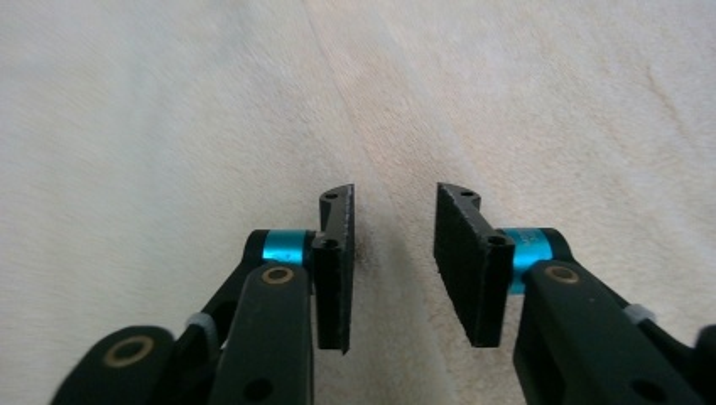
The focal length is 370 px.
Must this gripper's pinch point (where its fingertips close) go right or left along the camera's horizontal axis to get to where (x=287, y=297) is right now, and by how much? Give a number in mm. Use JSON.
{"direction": "left", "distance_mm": 21}

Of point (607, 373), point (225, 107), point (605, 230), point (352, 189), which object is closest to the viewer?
point (607, 373)

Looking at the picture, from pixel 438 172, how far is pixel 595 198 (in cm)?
6.6

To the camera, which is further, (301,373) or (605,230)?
(605,230)

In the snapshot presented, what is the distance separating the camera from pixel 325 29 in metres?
0.189

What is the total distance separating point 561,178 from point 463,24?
9.7cm

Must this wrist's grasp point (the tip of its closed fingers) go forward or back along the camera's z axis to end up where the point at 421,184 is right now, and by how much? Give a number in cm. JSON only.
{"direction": "forward", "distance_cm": 4.0}

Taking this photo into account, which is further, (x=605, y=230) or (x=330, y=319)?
(x=605, y=230)

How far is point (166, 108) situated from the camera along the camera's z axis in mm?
164

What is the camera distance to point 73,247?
0.446 ft

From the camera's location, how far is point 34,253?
134mm

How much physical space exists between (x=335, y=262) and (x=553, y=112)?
0.147 meters

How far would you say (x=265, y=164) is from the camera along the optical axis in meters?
0.154

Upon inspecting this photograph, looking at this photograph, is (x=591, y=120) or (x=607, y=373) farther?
(x=591, y=120)

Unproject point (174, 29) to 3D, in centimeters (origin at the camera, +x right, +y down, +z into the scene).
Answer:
(-9.3, -8.8, 18.6)

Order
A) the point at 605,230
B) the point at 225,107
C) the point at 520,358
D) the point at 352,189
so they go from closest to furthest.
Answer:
the point at 520,358 → the point at 352,189 → the point at 605,230 → the point at 225,107

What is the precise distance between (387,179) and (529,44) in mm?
111

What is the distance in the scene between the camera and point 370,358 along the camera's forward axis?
0.123 m

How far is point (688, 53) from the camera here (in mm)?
190

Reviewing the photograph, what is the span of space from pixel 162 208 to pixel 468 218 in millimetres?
118

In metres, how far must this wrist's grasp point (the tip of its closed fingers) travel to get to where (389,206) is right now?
0.036

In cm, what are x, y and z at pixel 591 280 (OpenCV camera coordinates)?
(4.3, 1.4, 6.6)

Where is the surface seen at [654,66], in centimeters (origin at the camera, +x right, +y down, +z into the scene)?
(15.1, -6.9, 18.5)

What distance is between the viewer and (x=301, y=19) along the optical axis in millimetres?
192

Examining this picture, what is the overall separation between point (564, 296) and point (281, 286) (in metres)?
0.049

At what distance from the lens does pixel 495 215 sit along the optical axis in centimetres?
14.7

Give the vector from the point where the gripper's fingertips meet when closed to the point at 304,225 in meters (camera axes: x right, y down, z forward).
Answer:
(-0.028, 0.002, 0.020)
